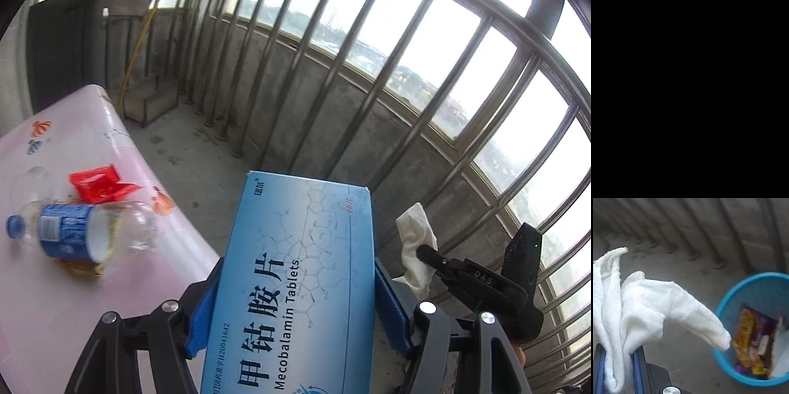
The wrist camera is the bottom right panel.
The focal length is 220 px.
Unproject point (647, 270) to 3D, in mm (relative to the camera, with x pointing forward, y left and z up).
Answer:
(1103, 219, 129)

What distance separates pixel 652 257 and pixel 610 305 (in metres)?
1.07

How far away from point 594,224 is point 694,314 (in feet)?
4.88

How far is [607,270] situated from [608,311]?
0.104ft

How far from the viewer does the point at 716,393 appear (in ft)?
2.03

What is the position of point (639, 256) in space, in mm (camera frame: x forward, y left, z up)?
(1197, 279, 220)

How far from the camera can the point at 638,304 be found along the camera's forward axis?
0.12 meters

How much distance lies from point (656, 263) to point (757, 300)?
0.68 metres

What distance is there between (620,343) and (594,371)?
0.074ft

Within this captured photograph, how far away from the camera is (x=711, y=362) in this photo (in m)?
0.68

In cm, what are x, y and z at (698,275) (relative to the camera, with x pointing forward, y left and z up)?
(94.1, -3.3, 8.5)

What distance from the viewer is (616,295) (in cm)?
11.6

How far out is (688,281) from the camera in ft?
3.10

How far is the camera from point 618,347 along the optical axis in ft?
0.34

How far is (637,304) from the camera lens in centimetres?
11.5

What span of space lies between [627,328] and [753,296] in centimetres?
47.8

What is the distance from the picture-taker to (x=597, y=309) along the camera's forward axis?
10.9 cm

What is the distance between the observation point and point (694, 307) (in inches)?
5.40
